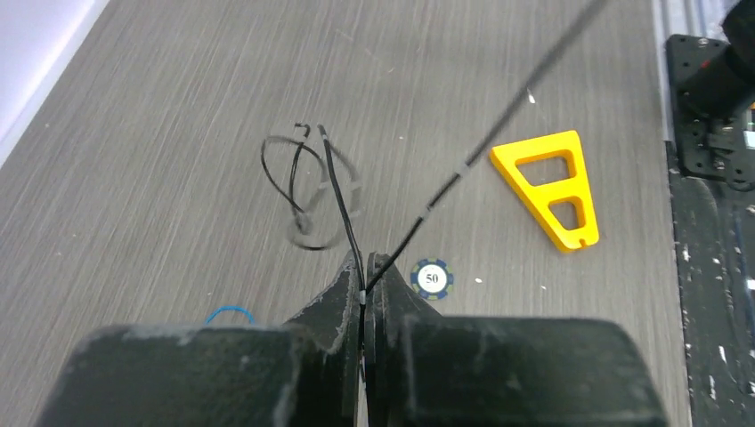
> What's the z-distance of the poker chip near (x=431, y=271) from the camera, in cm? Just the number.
36.7
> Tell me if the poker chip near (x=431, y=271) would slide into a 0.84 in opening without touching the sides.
No
